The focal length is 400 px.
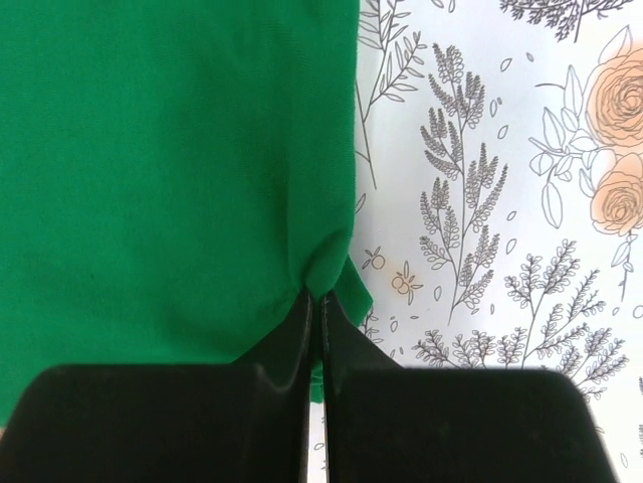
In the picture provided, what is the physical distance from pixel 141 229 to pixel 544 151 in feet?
0.53

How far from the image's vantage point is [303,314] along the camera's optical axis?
0.11 m

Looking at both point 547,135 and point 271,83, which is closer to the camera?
point 271,83

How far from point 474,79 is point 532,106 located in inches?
1.04

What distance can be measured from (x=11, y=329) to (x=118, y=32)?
11.8cm

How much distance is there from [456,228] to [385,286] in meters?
0.04

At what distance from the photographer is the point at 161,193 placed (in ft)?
0.47

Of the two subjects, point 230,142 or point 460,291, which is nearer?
point 230,142

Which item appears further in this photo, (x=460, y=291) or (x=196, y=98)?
(x=460, y=291)

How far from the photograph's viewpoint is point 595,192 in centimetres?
16.5

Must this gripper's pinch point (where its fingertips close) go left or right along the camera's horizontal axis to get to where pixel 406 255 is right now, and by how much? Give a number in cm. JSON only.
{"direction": "right", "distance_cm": 3.7}

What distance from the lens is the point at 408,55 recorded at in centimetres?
14.5

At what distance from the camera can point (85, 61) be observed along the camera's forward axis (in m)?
0.13

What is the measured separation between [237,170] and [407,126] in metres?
0.07

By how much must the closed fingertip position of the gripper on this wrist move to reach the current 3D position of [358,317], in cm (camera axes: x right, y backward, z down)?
(1.7, -1.9, 1.1)

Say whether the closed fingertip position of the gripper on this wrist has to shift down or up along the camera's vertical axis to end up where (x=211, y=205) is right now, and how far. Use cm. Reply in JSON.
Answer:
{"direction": "up", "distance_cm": 3.4}

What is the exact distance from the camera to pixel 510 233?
167 mm

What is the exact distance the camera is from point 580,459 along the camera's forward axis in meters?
0.03

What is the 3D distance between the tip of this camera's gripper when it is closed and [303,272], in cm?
1.1

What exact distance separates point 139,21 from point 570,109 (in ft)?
0.53

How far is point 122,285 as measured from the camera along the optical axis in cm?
15.1

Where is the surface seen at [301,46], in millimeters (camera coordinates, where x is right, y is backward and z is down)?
(-7, -130, -66)

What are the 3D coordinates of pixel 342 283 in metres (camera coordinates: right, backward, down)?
(0.008, -0.161, 0.015)

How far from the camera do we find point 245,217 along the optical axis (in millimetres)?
149

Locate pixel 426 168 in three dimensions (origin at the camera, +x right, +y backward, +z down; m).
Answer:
(0.042, -0.157, -0.031)
